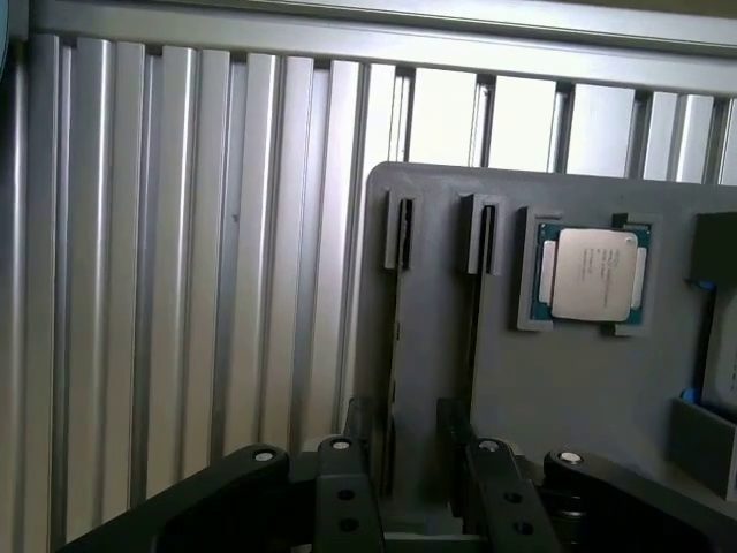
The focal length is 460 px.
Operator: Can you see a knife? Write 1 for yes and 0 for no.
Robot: 0
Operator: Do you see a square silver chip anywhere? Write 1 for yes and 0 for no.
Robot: 1
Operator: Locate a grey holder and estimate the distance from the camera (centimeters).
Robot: column 576, row 404, 22.7 centimeters
